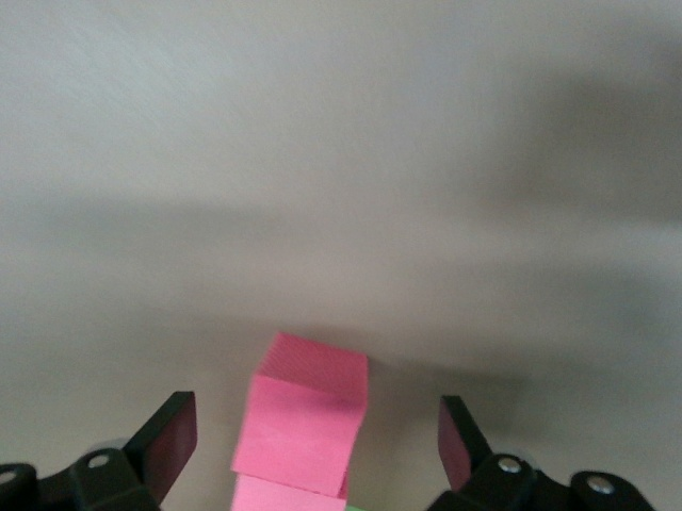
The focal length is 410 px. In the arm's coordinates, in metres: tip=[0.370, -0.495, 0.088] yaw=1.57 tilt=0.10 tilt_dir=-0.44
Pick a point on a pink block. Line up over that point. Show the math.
Pink block: at (306, 407)
Spot straight below the gripper: (335, 328)
Offset right in the image: about -0.011 m
Offset up in the image: about -0.021 m
Image right, in the arm's axes = (cos(yaw), sin(yaw)) = (cos(1.57), sin(1.57)) = (0.001, 1.000)
Image up, in the arm's axes = (-sin(yaw), cos(yaw)) = (-1.000, 0.001)
Move = offset right * image right + offset up * image up = -0.011 * (0.001, 1.000) + (-0.021) * (-1.000, 0.001) = (0.021, -0.011) m
New position = tip + move = (0.370, -0.495) + (0.021, -0.011) = (0.391, -0.506) m
Length of the move = sqrt(0.021^2 + (-0.011)^2) = 0.024 m
Already lined up (within 0.02 m)? 0.024 >= 0.02, so no
